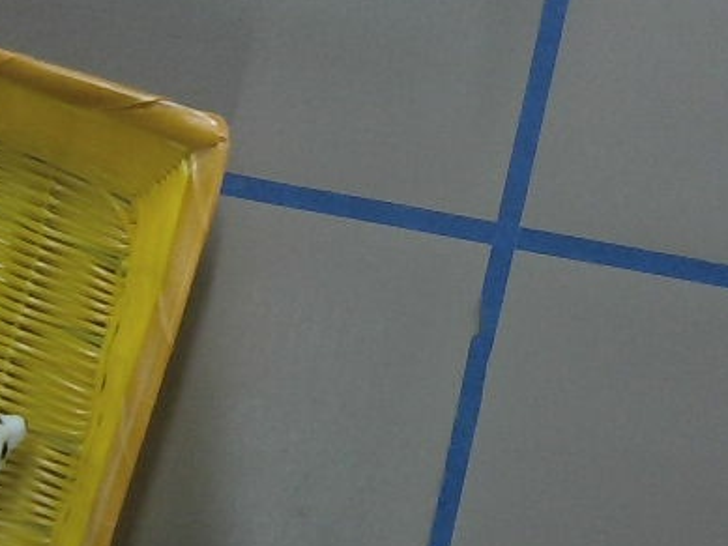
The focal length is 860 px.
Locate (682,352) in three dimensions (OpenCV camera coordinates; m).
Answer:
(0.138, 0.034, 0.390)

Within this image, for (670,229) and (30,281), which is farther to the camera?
(670,229)

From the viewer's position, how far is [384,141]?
36.7 cm

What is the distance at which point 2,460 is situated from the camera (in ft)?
1.078

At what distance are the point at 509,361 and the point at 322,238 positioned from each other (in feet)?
0.321

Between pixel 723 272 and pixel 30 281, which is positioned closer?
pixel 30 281

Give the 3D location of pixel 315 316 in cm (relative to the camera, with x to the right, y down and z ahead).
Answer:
(-2.1, 1.9, 37.5)

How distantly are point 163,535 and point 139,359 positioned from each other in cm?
11.7

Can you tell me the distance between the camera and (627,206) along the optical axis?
0.379m

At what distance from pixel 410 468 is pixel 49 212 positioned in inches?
7.50

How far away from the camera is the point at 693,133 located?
377mm

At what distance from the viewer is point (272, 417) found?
379 mm

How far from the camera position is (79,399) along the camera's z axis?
363 millimetres

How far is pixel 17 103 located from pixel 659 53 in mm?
261

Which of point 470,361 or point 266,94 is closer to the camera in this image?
point 266,94

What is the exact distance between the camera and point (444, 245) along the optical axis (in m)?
0.375

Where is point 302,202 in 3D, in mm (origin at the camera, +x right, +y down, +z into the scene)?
(-26, -30, 367)

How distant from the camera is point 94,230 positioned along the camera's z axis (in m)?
0.352

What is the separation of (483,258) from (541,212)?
0.032m

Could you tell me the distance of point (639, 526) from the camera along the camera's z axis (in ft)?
1.311

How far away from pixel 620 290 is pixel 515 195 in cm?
6.2
